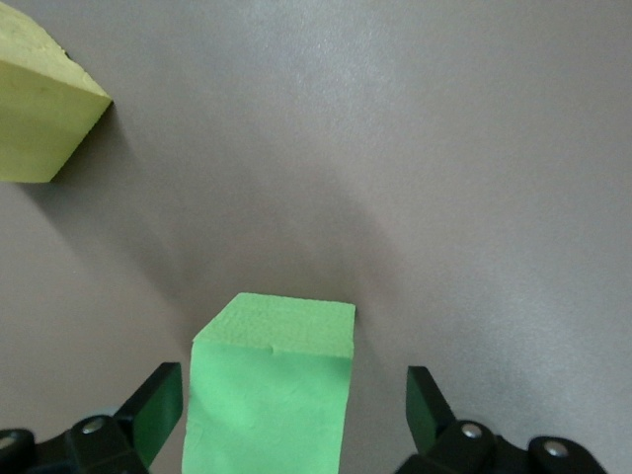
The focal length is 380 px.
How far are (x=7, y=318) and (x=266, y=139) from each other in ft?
0.596

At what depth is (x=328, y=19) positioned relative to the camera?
0.574ft

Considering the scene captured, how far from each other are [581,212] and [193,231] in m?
0.187

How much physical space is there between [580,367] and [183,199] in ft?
0.702

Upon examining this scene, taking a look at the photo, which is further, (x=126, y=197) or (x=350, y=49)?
(x=126, y=197)

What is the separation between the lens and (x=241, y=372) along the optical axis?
0.455 feet

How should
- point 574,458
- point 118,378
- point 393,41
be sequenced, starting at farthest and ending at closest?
1. point 118,378
2. point 393,41
3. point 574,458

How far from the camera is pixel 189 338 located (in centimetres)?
20.6

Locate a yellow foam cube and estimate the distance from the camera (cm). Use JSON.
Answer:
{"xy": [39, 118], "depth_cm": 16.5}

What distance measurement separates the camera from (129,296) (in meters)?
0.207

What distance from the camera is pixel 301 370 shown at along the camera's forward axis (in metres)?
0.136

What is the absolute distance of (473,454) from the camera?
9.4 cm

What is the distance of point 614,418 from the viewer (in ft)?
0.613

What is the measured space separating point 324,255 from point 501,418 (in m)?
0.122

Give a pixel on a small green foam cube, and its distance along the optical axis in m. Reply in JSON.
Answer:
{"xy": [273, 390], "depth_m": 0.138}

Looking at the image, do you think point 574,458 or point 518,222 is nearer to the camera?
point 574,458

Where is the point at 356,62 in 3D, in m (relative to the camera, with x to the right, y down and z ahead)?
(0.018, -0.083, 0.176)

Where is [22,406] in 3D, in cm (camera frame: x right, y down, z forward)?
(-17.5, 9.8, 22.5)

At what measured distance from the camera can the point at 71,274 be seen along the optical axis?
0.208m
